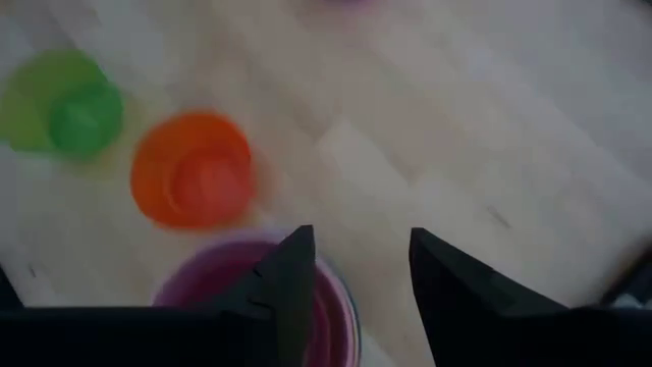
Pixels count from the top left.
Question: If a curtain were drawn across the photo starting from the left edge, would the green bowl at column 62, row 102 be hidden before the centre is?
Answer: Yes

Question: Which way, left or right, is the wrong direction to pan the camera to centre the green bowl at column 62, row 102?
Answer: Right

